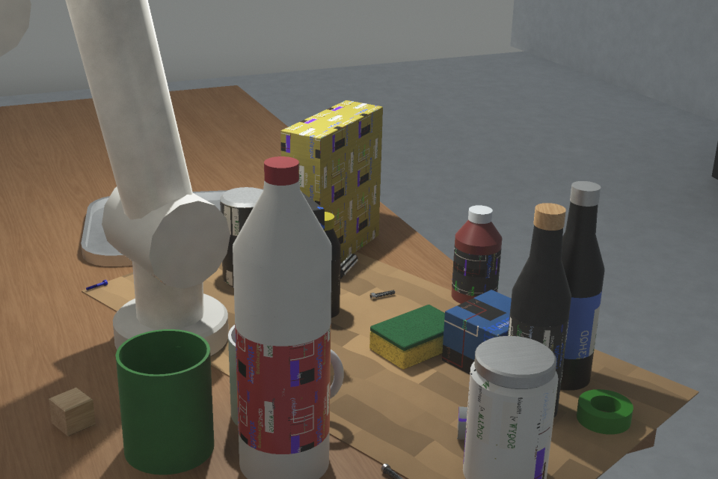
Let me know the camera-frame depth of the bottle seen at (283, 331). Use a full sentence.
The distance between the camera and the bottle seen at (283, 331) comes out to 0.88 m.
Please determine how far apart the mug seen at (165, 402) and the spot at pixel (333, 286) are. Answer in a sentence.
The estimated distance from the spot at pixel (333, 286) to the mug seen at (165, 402) is 0.36 m.
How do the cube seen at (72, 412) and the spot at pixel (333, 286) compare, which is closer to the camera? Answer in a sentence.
Comparing the cube seen at (72, 412) and the spot at pixel (333, 286), the smaller distance from the camera belongs to the cube seen at (72, 412).
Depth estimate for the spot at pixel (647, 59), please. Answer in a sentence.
Seen from the camera, the spot at pixel (647, 59) lies at a depth of 5.57 m.
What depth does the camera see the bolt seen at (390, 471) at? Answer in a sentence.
In this image, the depth of the bolt seen at (390, 471) is roughly 0.97 m.
